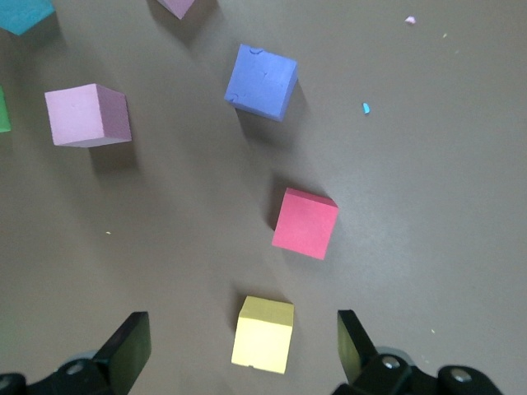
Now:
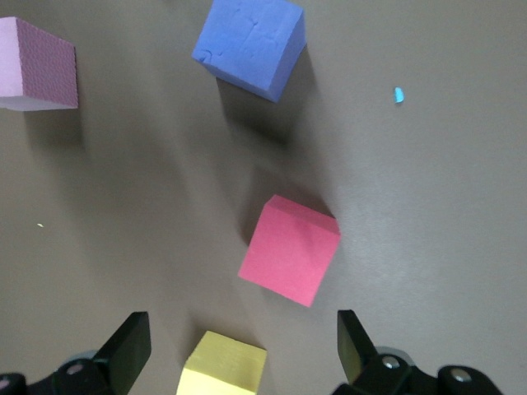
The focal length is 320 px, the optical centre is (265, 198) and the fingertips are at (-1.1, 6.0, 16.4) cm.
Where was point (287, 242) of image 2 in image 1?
[303, 217]
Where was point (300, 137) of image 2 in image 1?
[300, 144]
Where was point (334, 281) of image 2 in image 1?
[337, 245]
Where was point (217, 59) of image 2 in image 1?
[242, 99]
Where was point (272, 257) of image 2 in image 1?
[293, 229]
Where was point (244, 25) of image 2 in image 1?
[258, 75]
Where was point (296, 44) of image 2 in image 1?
[293, 82]
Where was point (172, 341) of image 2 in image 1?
[220, 309]
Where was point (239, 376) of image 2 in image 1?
[278, 319]
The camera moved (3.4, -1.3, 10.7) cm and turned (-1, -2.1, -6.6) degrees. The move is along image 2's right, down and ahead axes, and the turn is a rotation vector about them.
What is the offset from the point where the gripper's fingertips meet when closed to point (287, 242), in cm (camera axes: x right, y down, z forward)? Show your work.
Match in image 1: (303, 217)
Lens distortion: small
Corrected for the turn = (303, 217) rotated by (1, 2.1, 6.6) degrees = (313, 216)
Parallax in x = 313 − 287 = 26 px
Pixels from centre = 313 − 265 = 48 px
Depth = (focal length × move right − pixels from centre × move ahead) / parallax = (320 × 3.4 − 48 × 10.7) / 26 = (1088 − 513.6) / 26 = 574.4 / 26 = 22.1 cm
Right of the camera = (x − centre x) × depth / focal length = (287 − 265) × 22.1 / 320 = 1.5 cm
Down from the camera = (y − centre y) × depth / focal length = (242 − 198) × 22.1 / 320 = 3.0 cm
From the fingertips = (right, down, depth) − fingertips = (1.5, 3.0, 22.1) − (-1.1, 6.0, 16.4) = (2.6, -3.0, 5.7) cm
Between the fingers? no
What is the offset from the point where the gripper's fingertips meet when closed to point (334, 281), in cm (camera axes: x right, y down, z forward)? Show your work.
Match in image 1: (337, 245)
Lens distortion: small
Corrected for the turn = (337, 245) rotated by (1, 2.1, 6.6) degrees = (344, 248)
Parallax in y = 248 − 281 = -33 px
Pixels from centre = 248 − 198 = 50 px
Depth = (focal length × move down − pixels from centre × move ahead) / parallax = (320 × (-1.3) − 50 × 10.7) / (-33) = (-416 − 535) / (-33) = -951 / (-33) = 28.8 cm
Right of the camera = (x − centre x) × depth / focal length = (334 − 265) × 28.8 / 320 = 6.2 cm
Down from the camera = (y − centre y) × depth / focal length = (281 − 198) × 28.8 / 320 = 7.5 cm
From the fingertips = (right, down, depth) − fingertips = (6.2, 7.5, 28.8) − (-1.1, 6.0, 16.4) = (7.3, 1.5, 12.4) cm
Between the fingers? no
